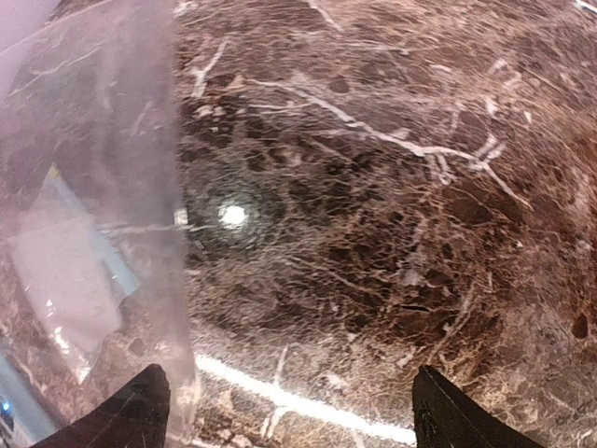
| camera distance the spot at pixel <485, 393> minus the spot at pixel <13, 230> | -14.2 cm |
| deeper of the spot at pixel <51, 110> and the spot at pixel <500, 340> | The spot at pixel <51, 110> |
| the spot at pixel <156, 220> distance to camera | 23.9 cm |
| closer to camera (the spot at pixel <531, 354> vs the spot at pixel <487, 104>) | The spot at pixel <531, 354> |
